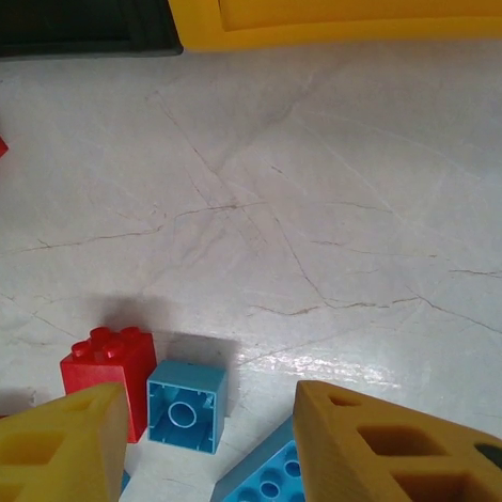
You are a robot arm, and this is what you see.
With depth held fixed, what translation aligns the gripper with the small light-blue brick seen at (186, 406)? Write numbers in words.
left zero inches / down three inches
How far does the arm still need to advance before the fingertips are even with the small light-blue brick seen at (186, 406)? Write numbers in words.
three inches
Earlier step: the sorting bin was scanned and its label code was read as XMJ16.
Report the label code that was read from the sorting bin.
XMJ16
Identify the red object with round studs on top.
It is a toy building brick.
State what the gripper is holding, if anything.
The gripper doesn't appear to be holding anything.
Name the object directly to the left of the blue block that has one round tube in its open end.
a red toy brick
